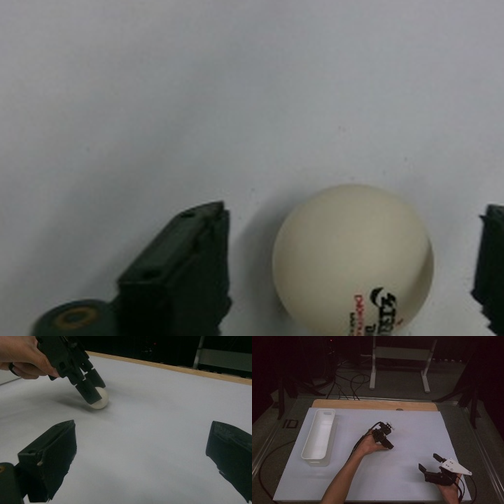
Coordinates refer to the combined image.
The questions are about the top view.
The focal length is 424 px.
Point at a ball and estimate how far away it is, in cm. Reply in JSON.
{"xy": [351, 265], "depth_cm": 8.9}
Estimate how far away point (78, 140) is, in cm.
12.2
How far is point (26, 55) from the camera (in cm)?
12.4
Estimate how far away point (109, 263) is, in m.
0.118
